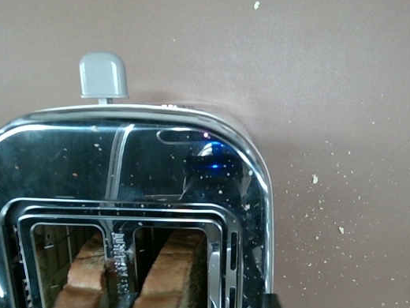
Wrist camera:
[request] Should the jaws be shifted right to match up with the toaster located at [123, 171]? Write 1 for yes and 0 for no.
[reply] 0
